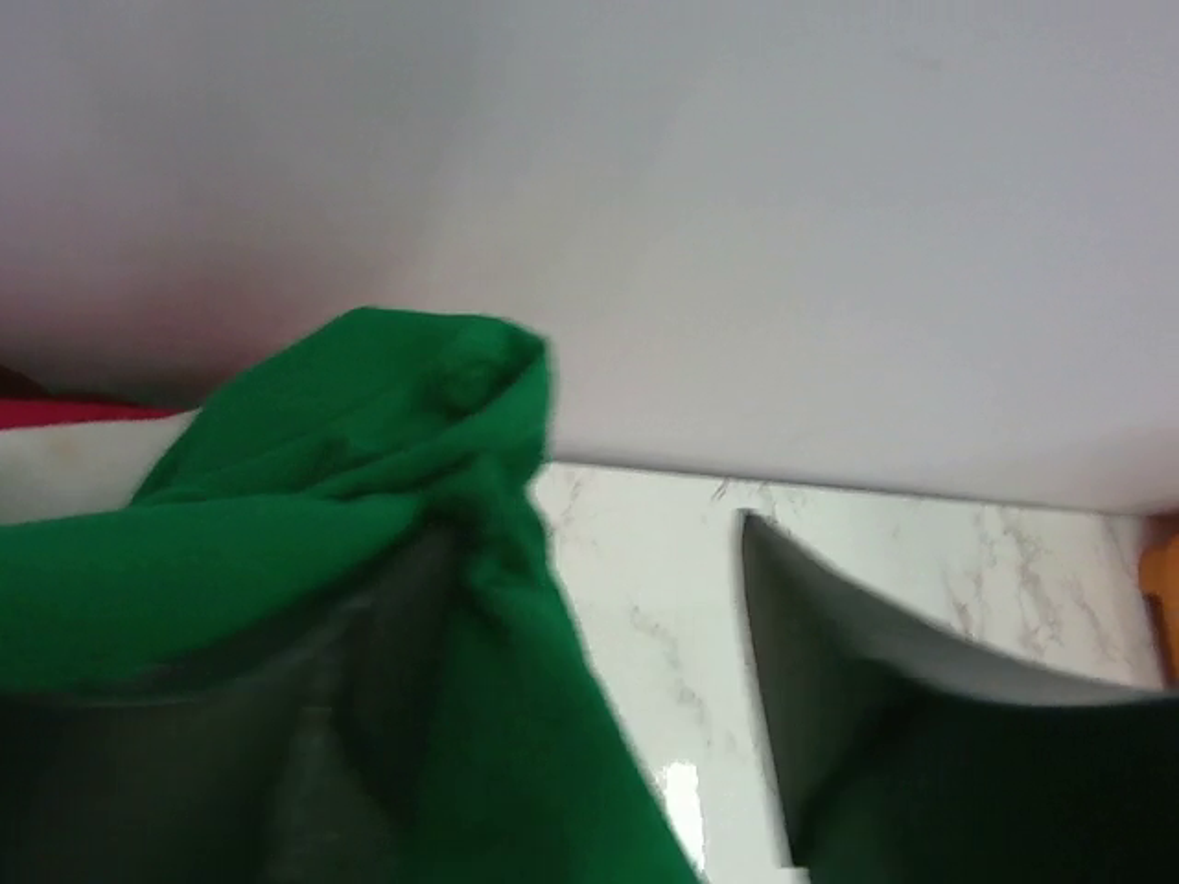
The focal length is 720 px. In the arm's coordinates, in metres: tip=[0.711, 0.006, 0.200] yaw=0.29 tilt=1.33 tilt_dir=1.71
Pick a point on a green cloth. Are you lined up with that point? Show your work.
Green cloth: at (395, 418)
Going straight down, the gripper lands at: (371, 643)
Gap right in the picture ~ -0.044 m (as if seen from straight overhead; perspective puts the point's pixel right of the landing spot)
Gap up in the picture ~ 0.015 m
Picture right, in the arm's axes = (cos(yaw), sin(yaw)) = (cos(0.29), sin(0.29)) = (0.958, 0.286)
Picture up, in the arm's axes = (-sin(yaw), cos(yaw)) = (-0.286, 0.958)
Move = gap right * picture right + gap up * picture up = -0.044 * (0.958, 0.286) + 0.015 * (-0.286, 0.958) = (-0.046, 0.002) m
New position = tip + move = (0.711, 0.006) + (-0.046, 0.002) = (0.665, 0.008) m
Distance to move = sqrt((-0.046)**2 + 0.002**2) = 0.046 m
Lined up (within 0.02 m)? 0.046 >= 0.02, so no
